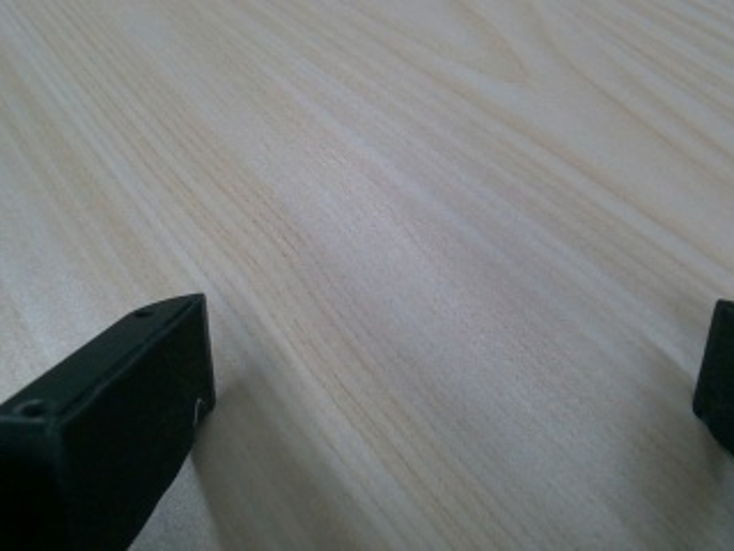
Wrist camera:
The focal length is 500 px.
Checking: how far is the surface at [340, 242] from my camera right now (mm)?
114 mm
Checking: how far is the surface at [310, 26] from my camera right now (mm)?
149 mm
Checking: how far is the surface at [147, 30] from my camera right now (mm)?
152 mm
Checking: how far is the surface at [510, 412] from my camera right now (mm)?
94 mm
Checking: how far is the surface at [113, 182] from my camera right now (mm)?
127 mm
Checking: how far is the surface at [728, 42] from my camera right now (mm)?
136 mm
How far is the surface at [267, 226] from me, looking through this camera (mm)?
117 mm
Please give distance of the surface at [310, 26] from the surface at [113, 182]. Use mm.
72 mm
